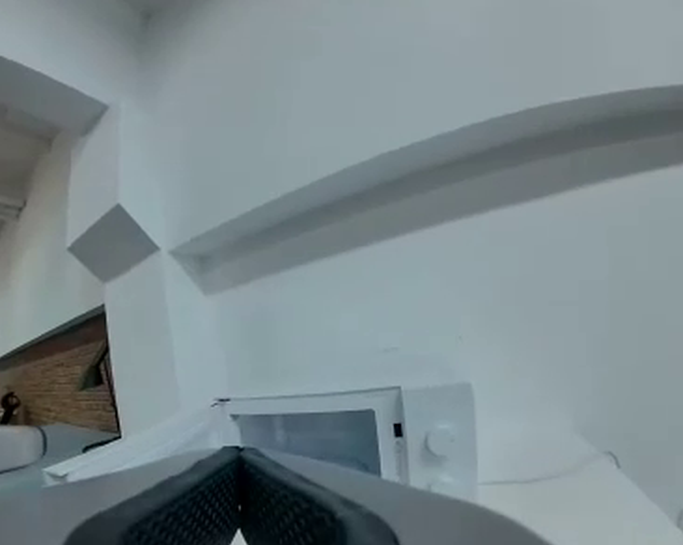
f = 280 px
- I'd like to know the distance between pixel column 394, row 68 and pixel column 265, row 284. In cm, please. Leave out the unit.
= 70.3
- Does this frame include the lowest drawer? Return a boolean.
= False
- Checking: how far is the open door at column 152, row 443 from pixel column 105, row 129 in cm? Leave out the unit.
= 112.2
